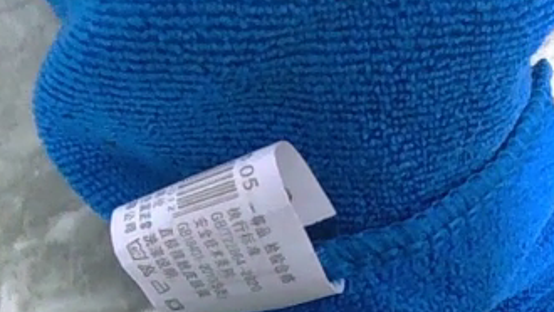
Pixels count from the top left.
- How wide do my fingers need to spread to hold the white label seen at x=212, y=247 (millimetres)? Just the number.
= 29
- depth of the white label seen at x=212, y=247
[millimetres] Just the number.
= 96
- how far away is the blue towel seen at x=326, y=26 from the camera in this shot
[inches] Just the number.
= 3.4
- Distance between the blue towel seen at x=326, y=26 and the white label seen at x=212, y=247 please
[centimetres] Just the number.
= 3.3
